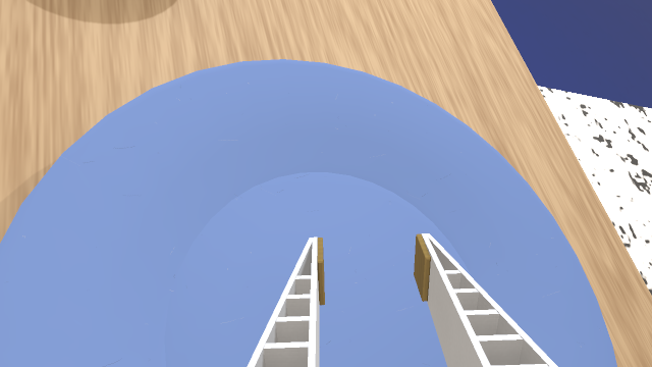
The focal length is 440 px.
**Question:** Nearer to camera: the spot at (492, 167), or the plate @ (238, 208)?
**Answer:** plate @ (238, 208)

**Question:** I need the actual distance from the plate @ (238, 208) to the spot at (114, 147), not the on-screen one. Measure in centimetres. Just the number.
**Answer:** 5

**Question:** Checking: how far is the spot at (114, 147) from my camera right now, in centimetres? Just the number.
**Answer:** 16

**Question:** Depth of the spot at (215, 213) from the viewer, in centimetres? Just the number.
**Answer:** 18

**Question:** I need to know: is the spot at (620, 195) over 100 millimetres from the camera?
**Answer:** yep

